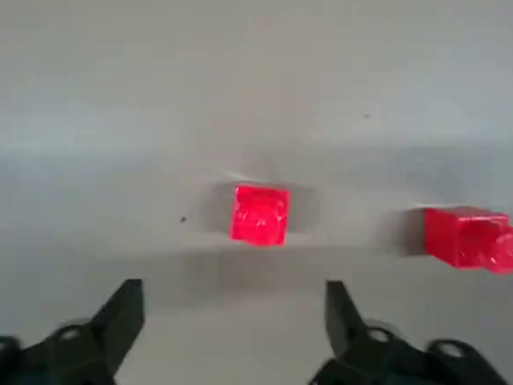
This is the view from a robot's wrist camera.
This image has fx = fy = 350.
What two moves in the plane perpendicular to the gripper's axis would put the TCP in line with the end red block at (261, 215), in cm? 1.1 centimetres to the right / 2.3 centimetres up
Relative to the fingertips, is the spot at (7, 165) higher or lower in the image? higher
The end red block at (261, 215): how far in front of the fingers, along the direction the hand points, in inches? 1.8 inches
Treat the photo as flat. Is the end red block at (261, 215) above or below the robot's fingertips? above
